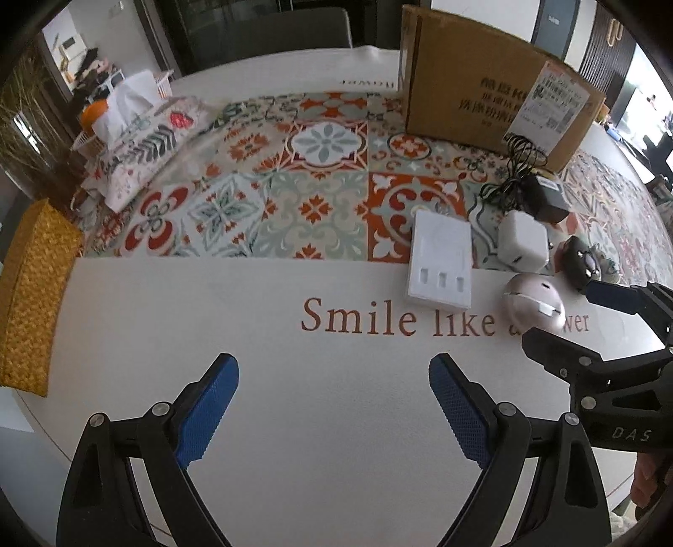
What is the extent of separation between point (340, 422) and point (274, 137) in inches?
11.74

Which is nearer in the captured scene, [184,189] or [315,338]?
[315,338]

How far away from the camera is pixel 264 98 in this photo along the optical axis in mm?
317

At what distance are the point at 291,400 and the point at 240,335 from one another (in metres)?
0.060

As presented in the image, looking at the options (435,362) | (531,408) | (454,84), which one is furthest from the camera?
(454,84)

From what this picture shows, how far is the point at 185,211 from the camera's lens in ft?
0.760

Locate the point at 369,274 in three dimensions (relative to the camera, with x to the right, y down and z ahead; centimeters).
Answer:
(2.7, -0.8, 19.2)

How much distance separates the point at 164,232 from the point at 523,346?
319 millimetres

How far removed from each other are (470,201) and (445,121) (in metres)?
0.101

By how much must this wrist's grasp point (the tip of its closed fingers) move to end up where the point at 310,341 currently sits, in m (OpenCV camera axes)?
(-0.016, 0.004, 0.046)

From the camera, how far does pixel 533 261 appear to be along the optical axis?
165 millimetres

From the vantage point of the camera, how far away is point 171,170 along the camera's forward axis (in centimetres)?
26.5

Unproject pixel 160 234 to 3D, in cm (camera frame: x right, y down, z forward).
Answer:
(-18.2, -5.4, 22.4)

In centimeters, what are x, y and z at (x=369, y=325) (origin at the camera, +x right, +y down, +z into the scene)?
(2.5, 2.8, 17.8)

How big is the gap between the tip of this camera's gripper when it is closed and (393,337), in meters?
0.060

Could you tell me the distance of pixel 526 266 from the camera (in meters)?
0.175

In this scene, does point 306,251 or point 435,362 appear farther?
point 306,251

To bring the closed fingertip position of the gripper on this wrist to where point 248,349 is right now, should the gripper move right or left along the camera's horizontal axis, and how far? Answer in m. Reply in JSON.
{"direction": "left", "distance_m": 0.061}

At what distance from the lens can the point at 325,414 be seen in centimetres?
15.7

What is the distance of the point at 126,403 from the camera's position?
16.0 cm

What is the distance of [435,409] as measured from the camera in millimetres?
153

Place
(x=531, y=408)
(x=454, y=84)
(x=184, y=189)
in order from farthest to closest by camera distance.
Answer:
(x=184, y=189) > (x=454, y=84) > (x=531, y=408)

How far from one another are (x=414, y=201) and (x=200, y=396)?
0.713 ft

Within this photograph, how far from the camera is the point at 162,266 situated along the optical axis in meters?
0.208

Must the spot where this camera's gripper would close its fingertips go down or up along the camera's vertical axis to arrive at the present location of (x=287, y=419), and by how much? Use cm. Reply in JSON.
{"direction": "down", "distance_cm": 5.5}

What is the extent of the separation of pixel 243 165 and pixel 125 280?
17.8 centimetres
